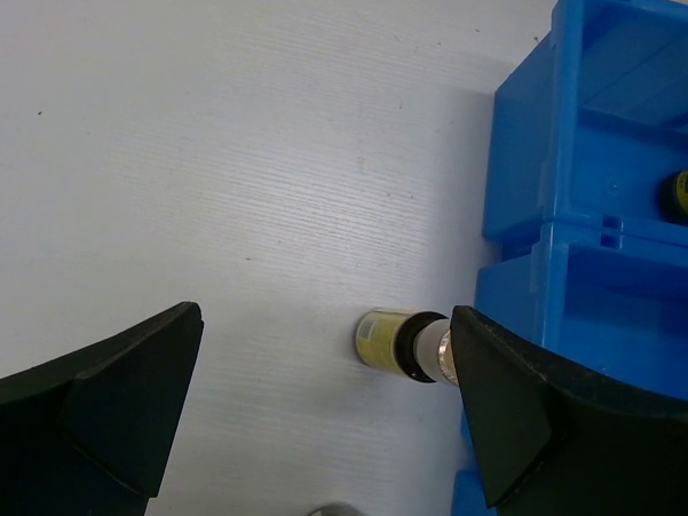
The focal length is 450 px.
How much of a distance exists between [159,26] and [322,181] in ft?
0.556

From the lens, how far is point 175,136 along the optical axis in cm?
32.9

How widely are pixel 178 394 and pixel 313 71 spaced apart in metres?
0.290

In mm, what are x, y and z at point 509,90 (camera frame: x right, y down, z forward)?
(127, -127, 344)

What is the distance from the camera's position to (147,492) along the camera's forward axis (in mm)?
110

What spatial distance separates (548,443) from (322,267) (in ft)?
0.858

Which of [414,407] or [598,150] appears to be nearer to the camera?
[414,407]

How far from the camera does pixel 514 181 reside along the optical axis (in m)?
0.310

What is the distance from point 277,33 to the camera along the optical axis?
35.1 centimetres

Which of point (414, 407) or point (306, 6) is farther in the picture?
point (306, 6)

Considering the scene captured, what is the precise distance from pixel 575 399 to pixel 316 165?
293mm

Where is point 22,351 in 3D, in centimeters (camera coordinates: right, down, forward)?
(-21.5, 6.3, 29.4)

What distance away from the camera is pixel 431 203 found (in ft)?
1.159

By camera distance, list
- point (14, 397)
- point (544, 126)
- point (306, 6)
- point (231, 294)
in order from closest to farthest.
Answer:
point (14, 397) → point (544, 126) → point (231, 294) → point (306, 6)

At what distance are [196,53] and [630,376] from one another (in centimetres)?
42.4

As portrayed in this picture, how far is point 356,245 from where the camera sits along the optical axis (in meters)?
0.339

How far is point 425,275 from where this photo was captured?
345mm

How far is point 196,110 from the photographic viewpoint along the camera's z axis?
0.333 meters

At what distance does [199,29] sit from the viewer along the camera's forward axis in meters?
0.342

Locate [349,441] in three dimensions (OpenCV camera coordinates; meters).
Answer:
(0.004, 0.131, 0.320)

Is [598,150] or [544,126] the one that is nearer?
[544,126]

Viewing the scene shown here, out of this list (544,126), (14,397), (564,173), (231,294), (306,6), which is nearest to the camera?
(14,397)
